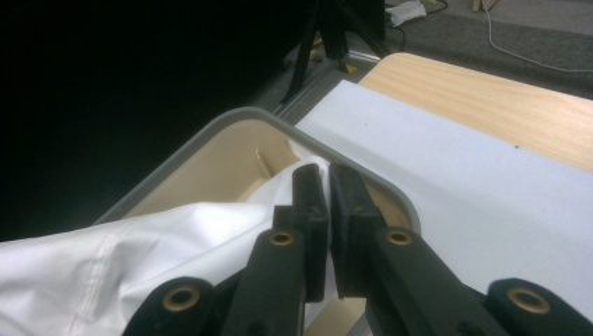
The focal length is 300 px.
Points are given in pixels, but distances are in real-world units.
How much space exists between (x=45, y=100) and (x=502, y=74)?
1.505 m

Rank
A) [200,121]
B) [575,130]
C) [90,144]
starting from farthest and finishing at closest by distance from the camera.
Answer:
1. [200,121]
2. [90,144]
3. [575,130]

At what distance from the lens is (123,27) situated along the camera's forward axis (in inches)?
34.02

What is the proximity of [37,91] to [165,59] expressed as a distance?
364 mm

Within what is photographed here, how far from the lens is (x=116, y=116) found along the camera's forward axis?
970mm

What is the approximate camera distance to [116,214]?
23.1cm

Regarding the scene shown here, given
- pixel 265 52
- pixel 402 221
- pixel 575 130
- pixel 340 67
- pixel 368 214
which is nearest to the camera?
pixel 368 214

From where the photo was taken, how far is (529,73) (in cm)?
111.3

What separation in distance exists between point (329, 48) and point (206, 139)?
1297mm

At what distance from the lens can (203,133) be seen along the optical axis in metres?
0.251

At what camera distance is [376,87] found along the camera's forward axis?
0.380 metres

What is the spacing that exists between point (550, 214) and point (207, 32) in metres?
1.120

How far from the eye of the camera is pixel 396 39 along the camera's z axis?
1429 mm

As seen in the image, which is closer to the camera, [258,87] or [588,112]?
[588,112]

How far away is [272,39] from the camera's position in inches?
52.61

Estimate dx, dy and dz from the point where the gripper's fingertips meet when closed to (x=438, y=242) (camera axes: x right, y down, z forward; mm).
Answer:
(101, 49, 120)

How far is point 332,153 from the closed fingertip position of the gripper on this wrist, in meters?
0.092

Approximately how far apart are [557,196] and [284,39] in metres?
1.342

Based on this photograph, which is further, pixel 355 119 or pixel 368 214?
pixel 355 119

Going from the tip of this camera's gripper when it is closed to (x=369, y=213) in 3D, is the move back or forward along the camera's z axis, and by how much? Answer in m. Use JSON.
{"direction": "back", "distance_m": 0.036}

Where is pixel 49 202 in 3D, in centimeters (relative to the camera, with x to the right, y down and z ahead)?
(-76.9, 10.4, 94.1)

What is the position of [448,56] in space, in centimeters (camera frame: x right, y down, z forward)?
(64.5, -47.4, 127.3)

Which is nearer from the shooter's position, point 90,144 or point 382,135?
point 382,135

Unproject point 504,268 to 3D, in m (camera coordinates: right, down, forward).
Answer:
(0.146, 0.069, 0.210)

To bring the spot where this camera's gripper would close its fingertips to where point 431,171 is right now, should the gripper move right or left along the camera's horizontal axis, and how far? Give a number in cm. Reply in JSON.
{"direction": "right", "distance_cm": 11.2}

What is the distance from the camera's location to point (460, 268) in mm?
218

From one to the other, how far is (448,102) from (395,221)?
0.220 m
